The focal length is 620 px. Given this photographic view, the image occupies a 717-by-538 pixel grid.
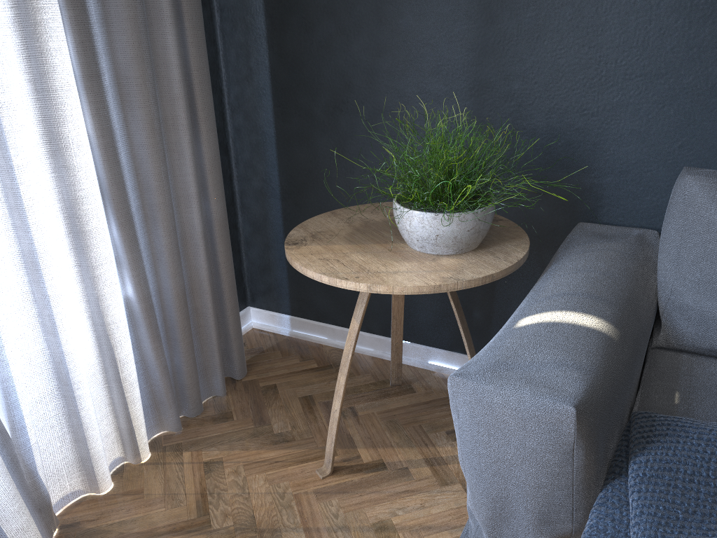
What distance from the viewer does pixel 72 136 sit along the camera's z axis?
1353 mm

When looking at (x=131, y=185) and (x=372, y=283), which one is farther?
(x=131, y=185)

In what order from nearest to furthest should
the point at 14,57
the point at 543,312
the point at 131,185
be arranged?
the point at 543,312, the point at 14,57, the point at 131,185

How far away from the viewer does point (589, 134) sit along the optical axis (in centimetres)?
160

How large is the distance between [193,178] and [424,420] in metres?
0.96

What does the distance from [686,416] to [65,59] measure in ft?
4.68

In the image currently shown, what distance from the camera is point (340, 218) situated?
1.68 m

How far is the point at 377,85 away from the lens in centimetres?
182

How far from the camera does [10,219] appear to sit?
1296mm

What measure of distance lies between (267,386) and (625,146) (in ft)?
4.19

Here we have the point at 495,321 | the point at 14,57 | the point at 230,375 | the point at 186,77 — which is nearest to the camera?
the point at 14,57

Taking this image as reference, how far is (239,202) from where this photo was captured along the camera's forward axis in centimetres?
223

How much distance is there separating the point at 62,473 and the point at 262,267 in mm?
998

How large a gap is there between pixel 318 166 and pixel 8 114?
976mm

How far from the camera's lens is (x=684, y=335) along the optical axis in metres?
1.31

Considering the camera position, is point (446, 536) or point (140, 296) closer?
point (446, 536)

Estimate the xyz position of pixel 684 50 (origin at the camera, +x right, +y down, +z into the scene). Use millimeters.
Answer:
(754, -528, 1436)

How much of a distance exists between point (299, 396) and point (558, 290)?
3.30ft

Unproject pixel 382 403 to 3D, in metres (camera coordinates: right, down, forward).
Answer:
(0.08, 0.39, 1.93)

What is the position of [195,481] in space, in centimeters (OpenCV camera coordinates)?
(-43, 53, 163)

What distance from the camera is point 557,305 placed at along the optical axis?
117 cm

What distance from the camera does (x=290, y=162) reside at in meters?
2.06
